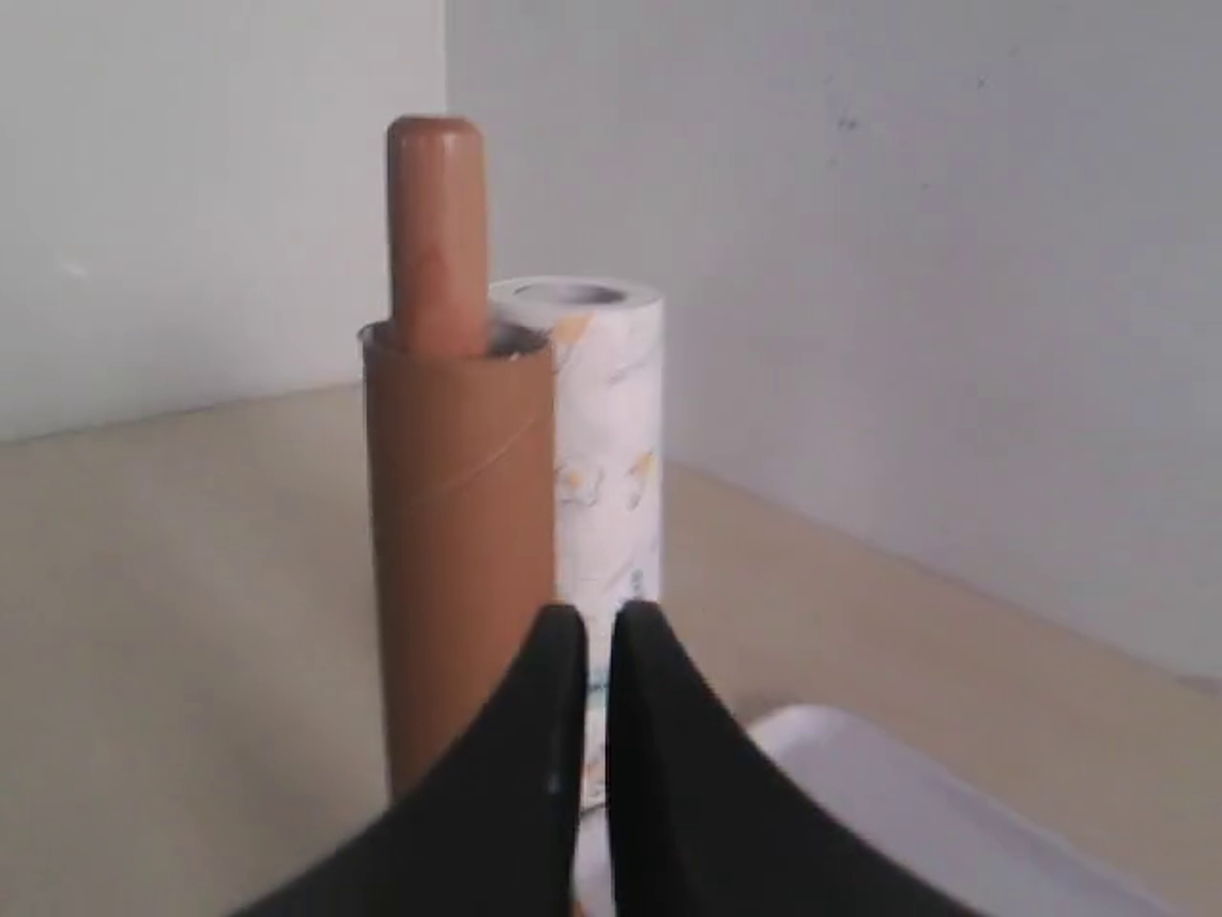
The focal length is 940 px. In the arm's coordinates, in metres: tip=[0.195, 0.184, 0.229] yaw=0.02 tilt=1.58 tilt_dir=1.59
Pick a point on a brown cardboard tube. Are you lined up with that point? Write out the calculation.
Brown cardboard tube: pixel (457, 554)
Going straight down, the gripper lands: below the image
Offset right in the image ≈ -0.036 m
Offset up in the image ≈ 0.113 m
Image right, in the arm's axes = (cos(yaw), sin(yaw)) = (cos(0.02), sin(0.02)) = (1.000, 0.020)
Image up, in the arm's axes = (-sin(yaw), cos(yaw)) = (-0.020, 1.000)
Move = offset right × image right + offset up × image up = -0.036 × (1.000, 0.020) + 0.113 × (-0.020, 1.000) = (-0.038, 0.112) m
New position = tip + move = (0.195, 0.184) + (-0.038, 0.112) = (0.157, 0.296) m
Length of the move = √((-0.038)² + 0.112²) = 0.118 m
Lined up (within 0.02 m)? 0.118 ≥ 0.02, so no
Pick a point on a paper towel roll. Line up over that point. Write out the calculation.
Paper towel roll: pixel (608, 461)
Going straight down, the gripper lands: below the image
Offset right in the image ≈ 0.006 m
Offset up in the image ≈ 0.268 m
Image right, in the arm's axes = (cos(yaw), sin(yaw)) = (cos(0.02), sin(0.02)) = (1.000, 0.020)
Image up, in the arm's axes = (-sin(yaw), cos(yaw)) = (-0.020, 1.000)
Move = offset right × image right + offset up × image up = 0.006 × (1.000, 0.020) + 0.268 × (-0.020, 1.000) = (0.001, 0.268) m
New position = tip + move = (0.195, 0.184) + (0.001, 0.268) = (0.196, 0.452) m
Length of the move = √(0.001² + 0.268²) = 0.268 m
Lined up before the move (within 0.02 m)? 0.268 ≥ 0.02, so no
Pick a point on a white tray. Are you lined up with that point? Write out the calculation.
White tray: pixel (915, 805)
Going straight down, the gripper lands: below the image
Offset right in the image ≈ 0.160 m
Offset up in the image ≈ 0.268 m
Image right, in the arm's axes = (cos(yaw), sin(yaw)) = (cos(0.02), sin(0.02)) = (1.000, 0.020)
Image up, in the arm's axes = (-sin(yaw), cos(yaw)) = (-0.020, 1.000)
Move = offset right × image right + offset up × image up = 0.160 × (1.000, 0.020) + 0.268 × (-0.020, 1.000) = (0.155, 0.271) m
New position = tip + move = (0.195, 0.184) + (0.155, 0.271) = (0.350, 0.455) m
Length of the move = √(0.155² + 0.271²) = 0.312 m
Lined up (within 0.02 m)? 0.312 ≥ 0.02, so no
